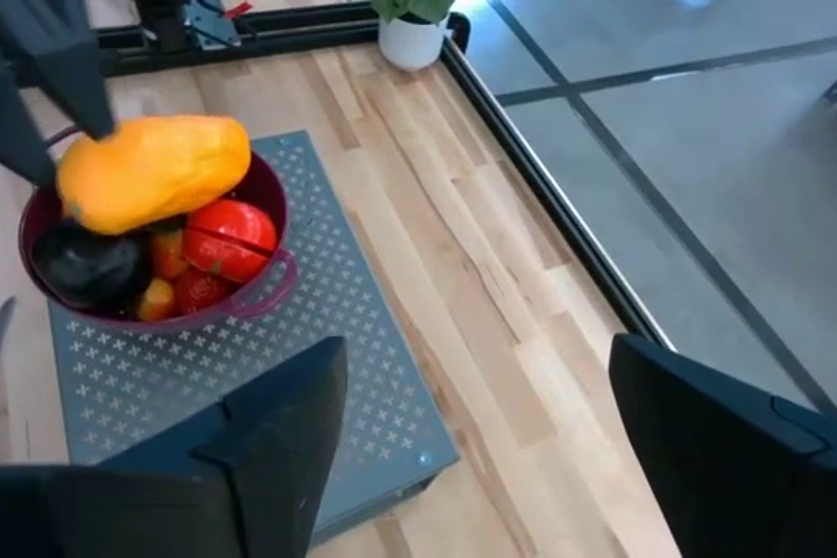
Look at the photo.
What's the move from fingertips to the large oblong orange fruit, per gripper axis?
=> Left by 6.5 inches, up by 0.6 inches, forward by 6.9 inches.
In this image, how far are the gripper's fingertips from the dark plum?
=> 10.5 inches.
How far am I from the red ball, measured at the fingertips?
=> 9.5 inches.
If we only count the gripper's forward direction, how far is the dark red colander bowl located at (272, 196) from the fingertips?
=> 10.0 inches.
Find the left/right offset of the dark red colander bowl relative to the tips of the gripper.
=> Left by 5.2 inches.
